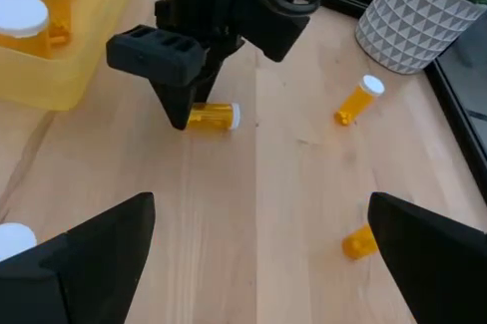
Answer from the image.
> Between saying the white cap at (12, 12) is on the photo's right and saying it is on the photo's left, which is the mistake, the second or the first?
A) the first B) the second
A)
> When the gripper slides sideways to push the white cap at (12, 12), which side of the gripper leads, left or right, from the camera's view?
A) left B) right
A)
